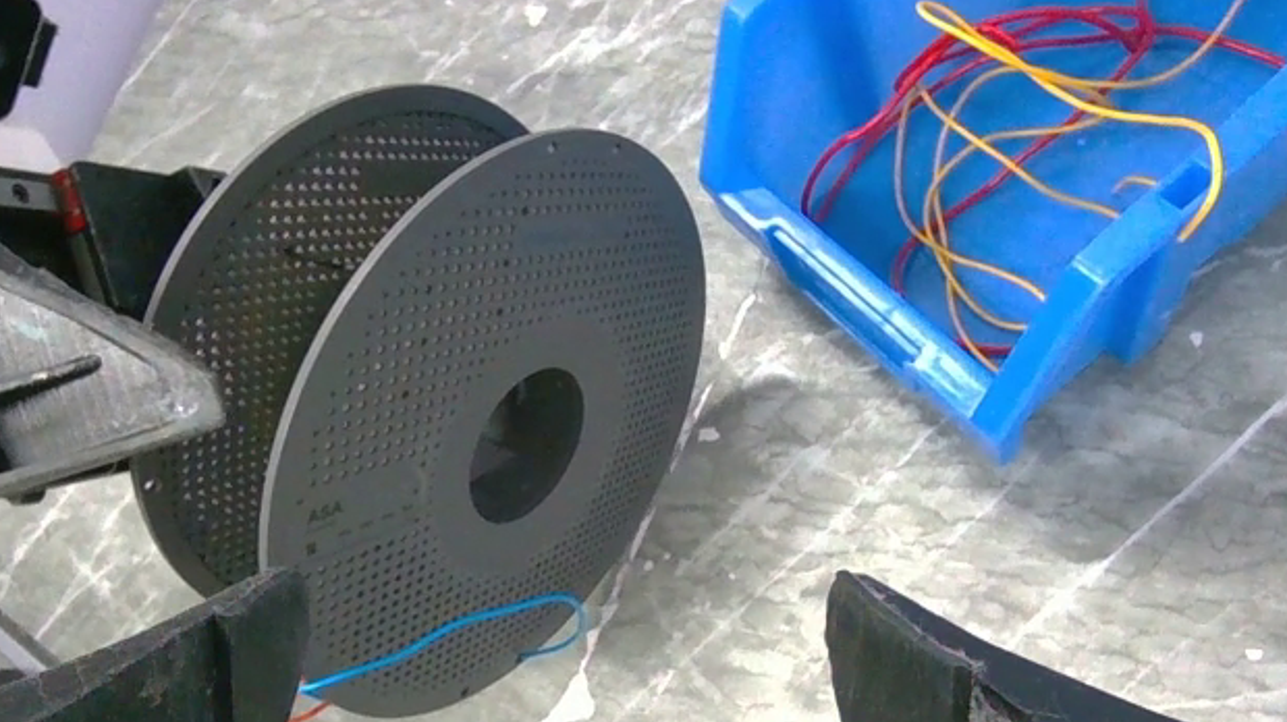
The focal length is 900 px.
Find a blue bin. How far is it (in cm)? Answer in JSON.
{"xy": [818, 46], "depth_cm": 31.0}
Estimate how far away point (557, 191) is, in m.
0.251
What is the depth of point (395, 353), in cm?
23.0
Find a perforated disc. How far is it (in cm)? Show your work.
Location: (495, 384)
Edge pixels: (380, 656), (608, 135)
Span in the image = sqrt((608 - 380)^2 + (656 - 135)^2) = 569 px
Physical span: about 16.9 cm
Distance from the camera = focal length * physical span / span in the image = 900 * 16.9 / 569 = 26.7 cm
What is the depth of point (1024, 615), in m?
0.313
